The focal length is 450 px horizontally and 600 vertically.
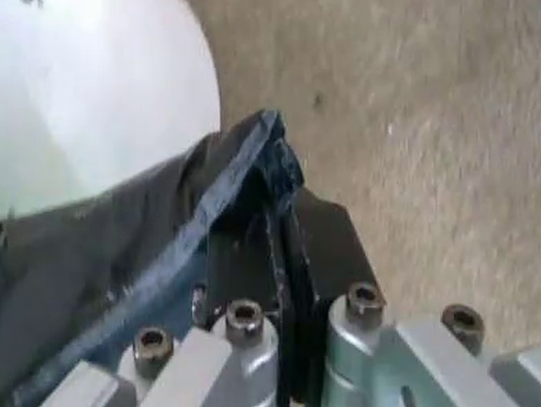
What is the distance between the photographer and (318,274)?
0.334ft

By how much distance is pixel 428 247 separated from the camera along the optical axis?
30.6 cm

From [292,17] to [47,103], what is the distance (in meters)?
0.210

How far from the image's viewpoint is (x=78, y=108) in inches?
7.12

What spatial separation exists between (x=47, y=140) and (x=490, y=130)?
0.256 m

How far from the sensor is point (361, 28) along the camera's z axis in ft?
1.039

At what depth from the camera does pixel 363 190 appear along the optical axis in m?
0.319

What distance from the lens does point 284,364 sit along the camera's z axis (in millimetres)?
98

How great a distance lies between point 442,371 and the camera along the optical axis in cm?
7.3

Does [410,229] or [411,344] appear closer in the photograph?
[411,344]

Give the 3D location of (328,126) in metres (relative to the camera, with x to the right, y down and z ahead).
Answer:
(0.040, -0.041, 0.326)

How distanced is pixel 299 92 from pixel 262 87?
0.029 m

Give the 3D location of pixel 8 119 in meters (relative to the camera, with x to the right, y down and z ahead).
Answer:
(-0.091, -0.022, 0.147)

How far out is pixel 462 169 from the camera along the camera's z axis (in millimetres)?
299

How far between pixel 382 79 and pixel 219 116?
0.120 m

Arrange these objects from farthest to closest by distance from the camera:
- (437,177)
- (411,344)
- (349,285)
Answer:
(437,177)
(349,285)
(411,344)

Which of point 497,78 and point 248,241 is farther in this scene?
point 497,78

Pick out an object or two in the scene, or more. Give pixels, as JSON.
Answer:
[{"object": "garbage bag", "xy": [57, 273]}]
